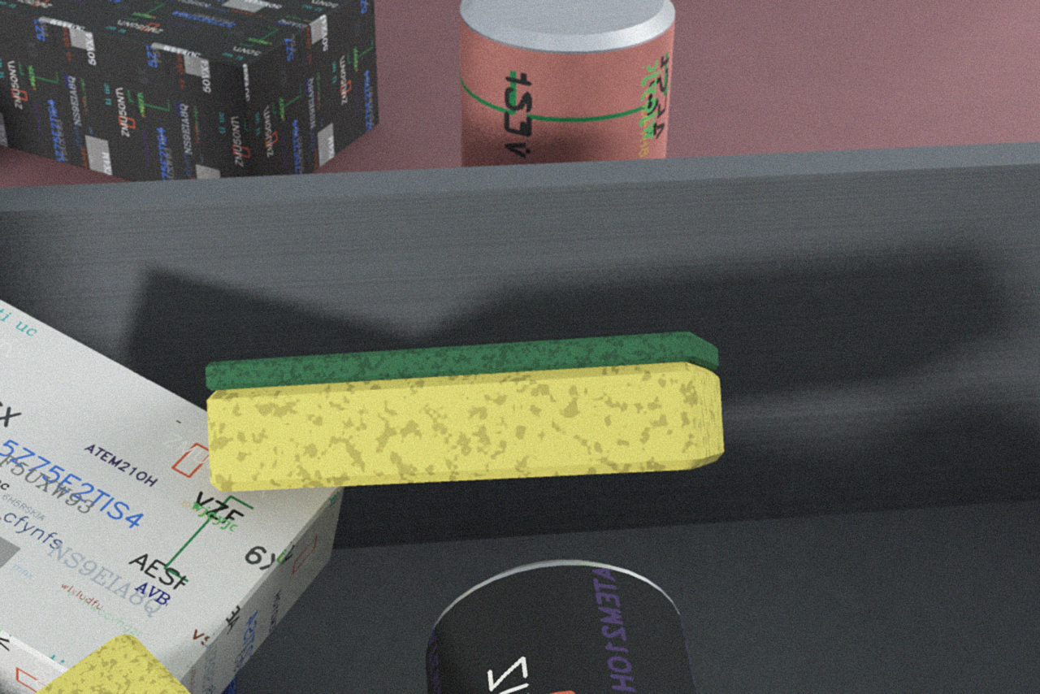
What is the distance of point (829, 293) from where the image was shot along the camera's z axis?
448 mm

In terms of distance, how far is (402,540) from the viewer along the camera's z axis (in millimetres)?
478

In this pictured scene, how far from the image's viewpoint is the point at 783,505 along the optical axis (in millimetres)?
489

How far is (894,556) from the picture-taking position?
1.567 feet

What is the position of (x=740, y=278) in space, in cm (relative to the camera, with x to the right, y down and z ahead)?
(6.0, -1.9, 44.2)

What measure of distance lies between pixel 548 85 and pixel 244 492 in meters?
0.230

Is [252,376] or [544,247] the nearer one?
[252,376]

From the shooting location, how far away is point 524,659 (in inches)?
11.76

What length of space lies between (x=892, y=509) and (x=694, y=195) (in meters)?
0.132

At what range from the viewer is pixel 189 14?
658 mm

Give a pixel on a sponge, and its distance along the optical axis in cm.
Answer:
(465,413), 33.1 cm

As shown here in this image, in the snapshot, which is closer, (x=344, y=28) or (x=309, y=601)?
(x=309, y=601)

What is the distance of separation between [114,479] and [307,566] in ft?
0.154

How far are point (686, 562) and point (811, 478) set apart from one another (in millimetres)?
46

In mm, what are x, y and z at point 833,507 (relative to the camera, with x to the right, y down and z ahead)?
(95, 49, 492)

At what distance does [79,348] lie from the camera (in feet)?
1.212

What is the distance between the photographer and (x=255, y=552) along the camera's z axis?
33.9cm

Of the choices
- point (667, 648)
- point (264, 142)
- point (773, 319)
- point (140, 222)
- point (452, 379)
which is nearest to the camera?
point (667, 648)
